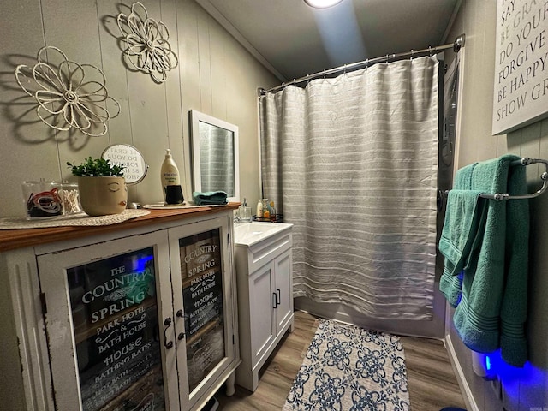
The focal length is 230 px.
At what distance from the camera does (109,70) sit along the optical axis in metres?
1.03

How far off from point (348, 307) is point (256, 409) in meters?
1.02

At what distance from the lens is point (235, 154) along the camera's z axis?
5.94 feet

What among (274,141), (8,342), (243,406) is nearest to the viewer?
(8,342)

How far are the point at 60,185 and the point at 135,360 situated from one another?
692 mm

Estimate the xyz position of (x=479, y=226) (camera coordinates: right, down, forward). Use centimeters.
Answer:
(72, 7, 79)

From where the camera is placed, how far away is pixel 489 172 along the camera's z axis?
0.78 meters

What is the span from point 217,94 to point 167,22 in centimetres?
47

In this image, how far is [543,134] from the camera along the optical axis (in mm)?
680

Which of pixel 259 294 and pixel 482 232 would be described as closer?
pixel 482 232

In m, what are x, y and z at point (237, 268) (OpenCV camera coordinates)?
(-0.20, 0.35, 1.26)

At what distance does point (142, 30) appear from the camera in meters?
1.15

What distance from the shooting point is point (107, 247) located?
2.28ft

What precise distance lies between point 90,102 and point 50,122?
0.57 feet

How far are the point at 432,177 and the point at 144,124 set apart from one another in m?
1.80

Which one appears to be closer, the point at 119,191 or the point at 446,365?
the point at 119,191

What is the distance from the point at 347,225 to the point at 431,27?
168 centimetres

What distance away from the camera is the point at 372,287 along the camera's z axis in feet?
5.62

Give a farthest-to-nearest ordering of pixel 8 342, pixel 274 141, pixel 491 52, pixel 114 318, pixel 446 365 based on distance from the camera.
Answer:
pixel 274 141 > pixel 446 365 > pixel 491 52 > pixel 114 318 > pixel 8 342

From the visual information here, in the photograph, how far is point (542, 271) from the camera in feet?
2.23

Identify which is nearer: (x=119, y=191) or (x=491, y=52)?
(x=119, y=191)

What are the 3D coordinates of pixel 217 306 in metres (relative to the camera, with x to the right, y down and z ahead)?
(-0.29, 0.53, 1.18)

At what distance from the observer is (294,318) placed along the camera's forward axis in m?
2.02
